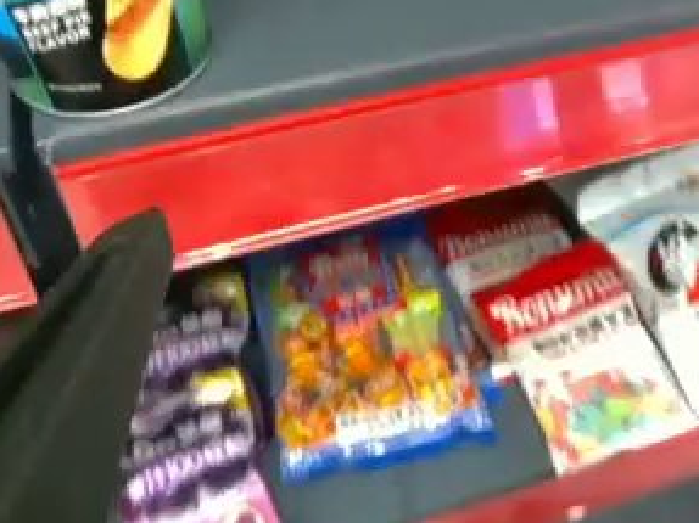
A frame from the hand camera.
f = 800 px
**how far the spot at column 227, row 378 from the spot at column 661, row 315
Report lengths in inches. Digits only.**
14.1

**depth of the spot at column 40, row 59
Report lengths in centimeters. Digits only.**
23.4

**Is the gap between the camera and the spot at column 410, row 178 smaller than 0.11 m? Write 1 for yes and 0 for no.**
0

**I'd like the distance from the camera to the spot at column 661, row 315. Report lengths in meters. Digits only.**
0.636

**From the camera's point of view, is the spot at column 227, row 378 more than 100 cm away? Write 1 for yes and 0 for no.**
0

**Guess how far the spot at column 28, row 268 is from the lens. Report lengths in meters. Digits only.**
0.252

